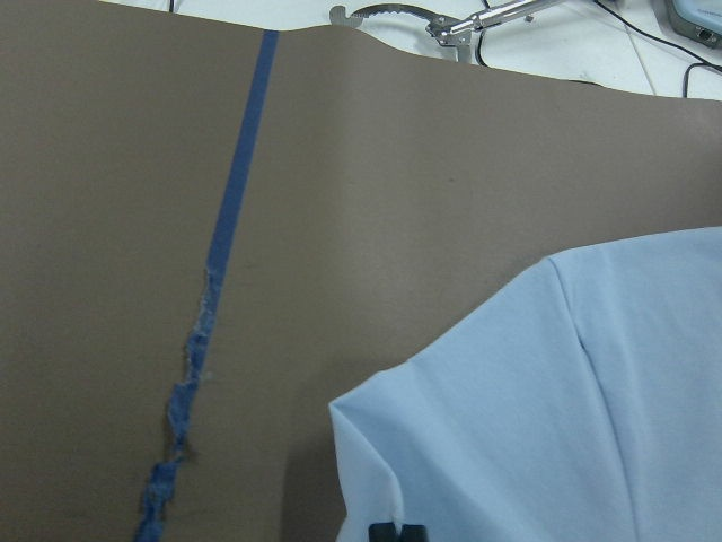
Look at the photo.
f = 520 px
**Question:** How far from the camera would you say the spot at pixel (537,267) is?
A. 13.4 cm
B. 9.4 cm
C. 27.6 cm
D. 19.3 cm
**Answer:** C

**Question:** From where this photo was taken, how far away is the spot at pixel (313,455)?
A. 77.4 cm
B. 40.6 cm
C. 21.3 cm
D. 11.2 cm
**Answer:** C

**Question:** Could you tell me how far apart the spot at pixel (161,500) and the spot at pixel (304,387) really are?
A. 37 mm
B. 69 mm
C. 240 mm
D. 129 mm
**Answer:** B

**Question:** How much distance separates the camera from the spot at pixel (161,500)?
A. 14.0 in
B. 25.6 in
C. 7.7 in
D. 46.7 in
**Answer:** C

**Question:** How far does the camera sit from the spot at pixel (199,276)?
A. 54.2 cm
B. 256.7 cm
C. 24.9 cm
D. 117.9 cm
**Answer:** C

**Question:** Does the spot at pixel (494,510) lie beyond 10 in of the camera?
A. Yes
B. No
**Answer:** B

